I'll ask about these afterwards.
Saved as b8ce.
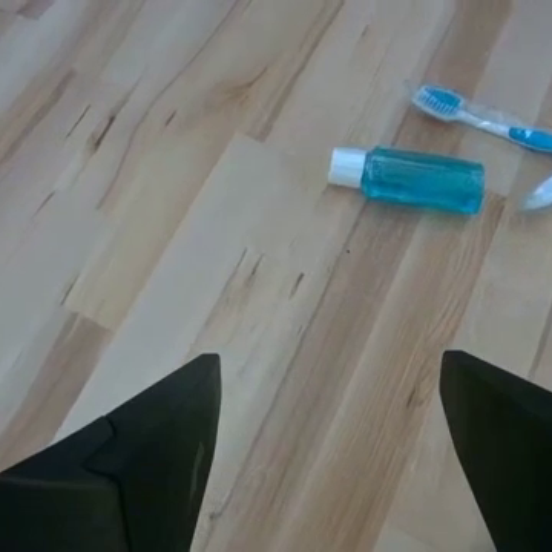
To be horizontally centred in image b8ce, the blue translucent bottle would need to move left.
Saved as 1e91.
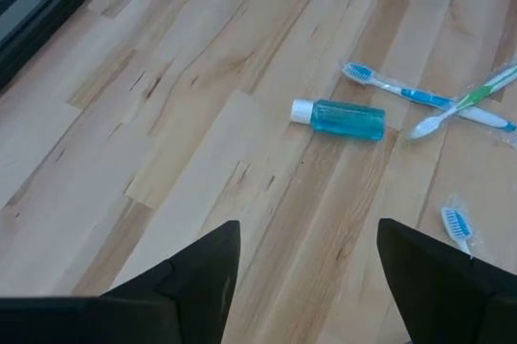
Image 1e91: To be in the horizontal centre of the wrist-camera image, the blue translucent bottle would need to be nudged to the left.
